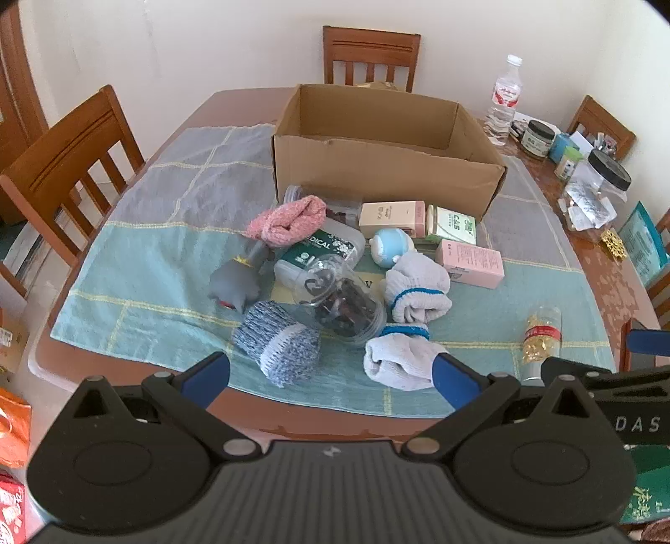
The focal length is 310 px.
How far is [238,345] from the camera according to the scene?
0.893ft

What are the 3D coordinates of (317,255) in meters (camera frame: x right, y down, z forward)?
(-0.014, -0.026, 0.308)

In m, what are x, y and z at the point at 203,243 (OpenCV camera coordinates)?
(-0.159, -0.047, 0.363)

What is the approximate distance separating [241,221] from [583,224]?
1.841ft

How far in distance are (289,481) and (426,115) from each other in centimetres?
57.2

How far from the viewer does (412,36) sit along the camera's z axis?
918 millimetres

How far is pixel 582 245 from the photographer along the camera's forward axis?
16.20 inches

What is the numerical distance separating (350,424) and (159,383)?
20.3cm

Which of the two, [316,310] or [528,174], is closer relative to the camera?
[316,310]

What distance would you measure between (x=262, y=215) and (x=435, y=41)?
1.207 meters

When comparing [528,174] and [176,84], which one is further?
[176,84]

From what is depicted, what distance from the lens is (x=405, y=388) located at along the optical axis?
0.839ft

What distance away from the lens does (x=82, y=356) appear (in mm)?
262

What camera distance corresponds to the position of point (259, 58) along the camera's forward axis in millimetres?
1046

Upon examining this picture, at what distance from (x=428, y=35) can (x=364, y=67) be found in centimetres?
31.3

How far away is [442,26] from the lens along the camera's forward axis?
2.878ft

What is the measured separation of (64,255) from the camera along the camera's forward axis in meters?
0.475

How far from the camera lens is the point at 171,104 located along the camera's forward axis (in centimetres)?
119.5

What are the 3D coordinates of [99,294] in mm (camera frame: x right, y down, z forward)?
(-288, 16, 310)

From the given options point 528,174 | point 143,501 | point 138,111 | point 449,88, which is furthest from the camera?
point 138,111

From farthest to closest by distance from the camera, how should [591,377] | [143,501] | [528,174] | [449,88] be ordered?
1. [449,88]
2. [528,174]
3. [591,377]
4. [143,501]

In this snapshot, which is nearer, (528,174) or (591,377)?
(591,377)

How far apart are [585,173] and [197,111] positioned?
84.5cm
